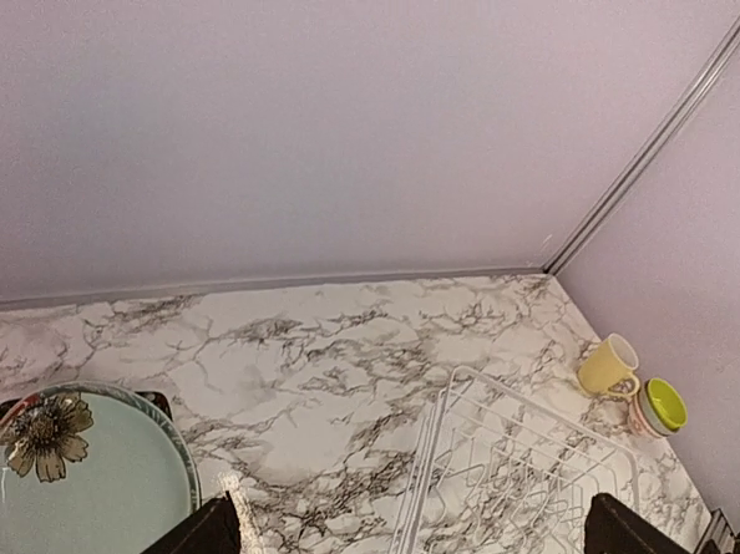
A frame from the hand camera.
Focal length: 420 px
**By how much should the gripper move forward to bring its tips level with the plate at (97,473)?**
Approximately 13.8cm

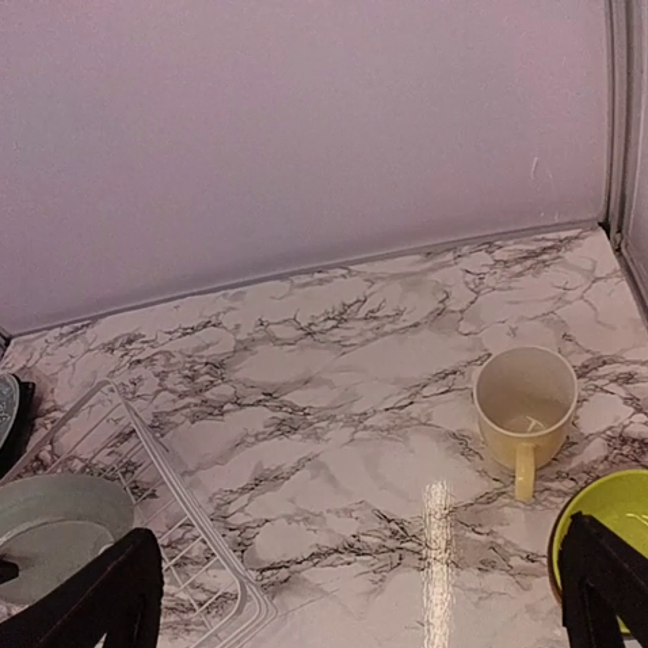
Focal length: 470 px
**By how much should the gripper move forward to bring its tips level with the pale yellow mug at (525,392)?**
Approximately 25.0cm

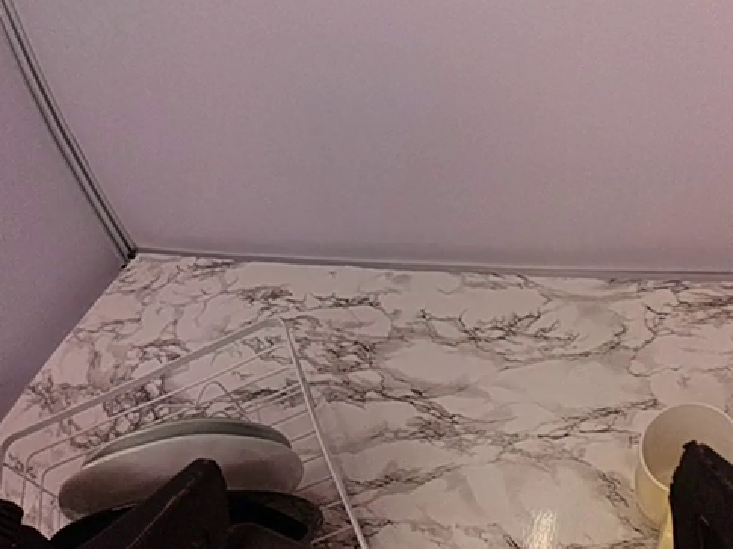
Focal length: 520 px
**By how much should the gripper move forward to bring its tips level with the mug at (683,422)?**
Approximately 19.7cm

